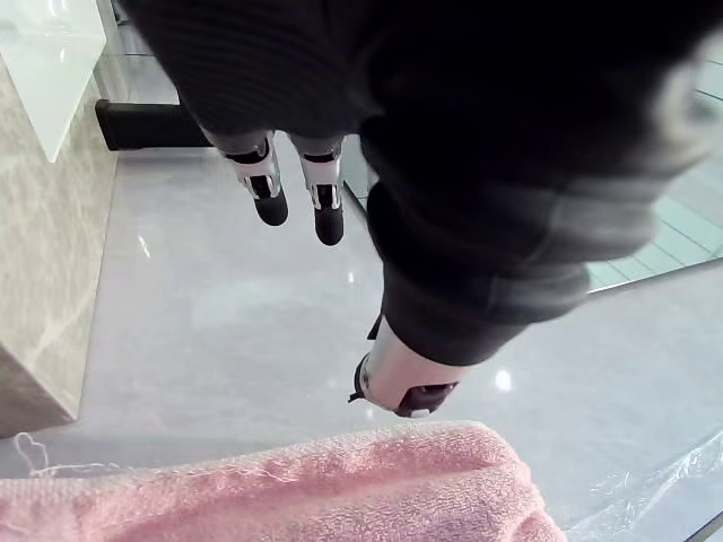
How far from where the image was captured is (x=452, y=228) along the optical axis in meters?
0.057

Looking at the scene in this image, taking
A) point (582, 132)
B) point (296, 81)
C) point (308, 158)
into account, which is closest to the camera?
point (582, 132)

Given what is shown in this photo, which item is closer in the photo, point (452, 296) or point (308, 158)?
point (452, 296)

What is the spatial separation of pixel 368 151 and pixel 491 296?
35 millimetres

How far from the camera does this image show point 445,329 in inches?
2.90

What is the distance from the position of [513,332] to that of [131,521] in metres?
0.194

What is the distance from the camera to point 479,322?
0.224 feet

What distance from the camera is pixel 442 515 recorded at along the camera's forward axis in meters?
0.170

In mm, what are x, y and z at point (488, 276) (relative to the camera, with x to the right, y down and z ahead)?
(22, -1, 63)

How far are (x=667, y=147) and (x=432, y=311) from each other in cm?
4.4

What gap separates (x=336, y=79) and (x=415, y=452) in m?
0.186

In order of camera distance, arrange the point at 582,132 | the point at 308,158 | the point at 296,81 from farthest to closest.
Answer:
1. the point at 308,158
2. the point at 296,81
3. the point at 582,132

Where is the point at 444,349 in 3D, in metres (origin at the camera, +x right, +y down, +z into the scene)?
(0.017, 0.016, 0.080)

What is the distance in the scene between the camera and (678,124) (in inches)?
1.72

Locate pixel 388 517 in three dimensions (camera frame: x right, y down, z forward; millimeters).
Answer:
(8, 115, 167)

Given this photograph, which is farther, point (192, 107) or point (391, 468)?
point (391, 468)

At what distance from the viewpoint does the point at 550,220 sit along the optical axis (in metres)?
0.053

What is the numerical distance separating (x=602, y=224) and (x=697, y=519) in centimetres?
30.1

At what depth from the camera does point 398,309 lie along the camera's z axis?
0.260 feet

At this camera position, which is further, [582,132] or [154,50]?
[154,50]

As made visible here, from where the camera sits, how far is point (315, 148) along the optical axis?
0.448 feet

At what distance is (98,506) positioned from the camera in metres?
0.158
